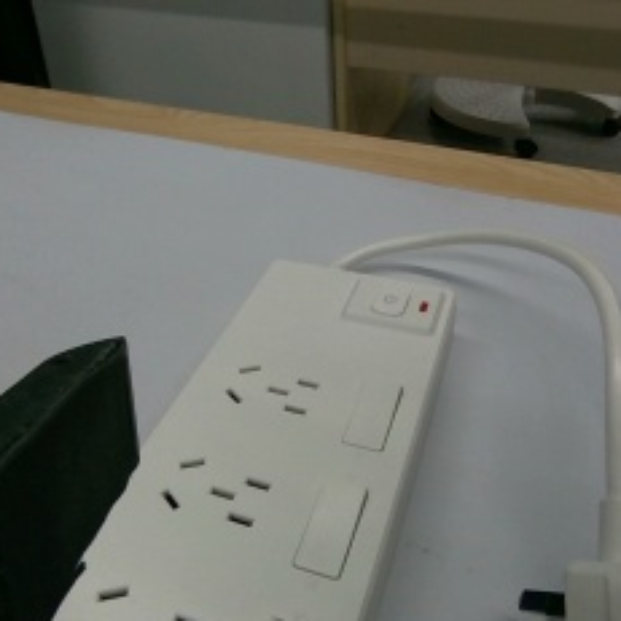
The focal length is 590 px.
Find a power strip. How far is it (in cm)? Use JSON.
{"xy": [240, 555], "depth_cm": 16.2}
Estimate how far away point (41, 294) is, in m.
0.29
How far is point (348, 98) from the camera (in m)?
1.46
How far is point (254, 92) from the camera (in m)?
1.51
